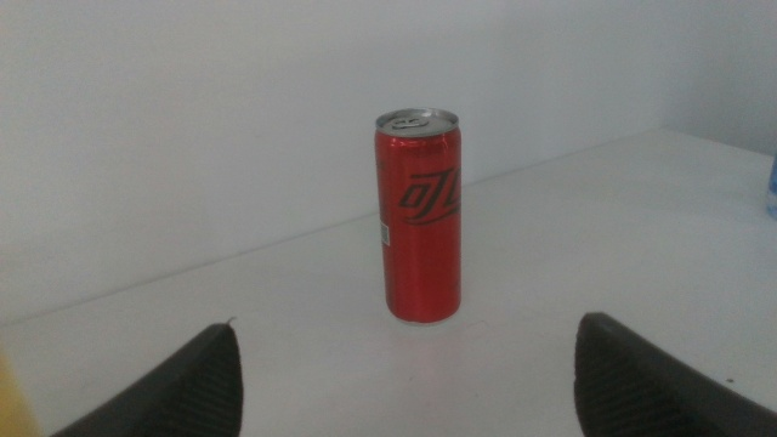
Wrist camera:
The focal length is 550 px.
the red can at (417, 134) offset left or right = Right: 13 mm.
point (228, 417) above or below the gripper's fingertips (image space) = Below.
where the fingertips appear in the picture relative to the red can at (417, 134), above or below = Below.
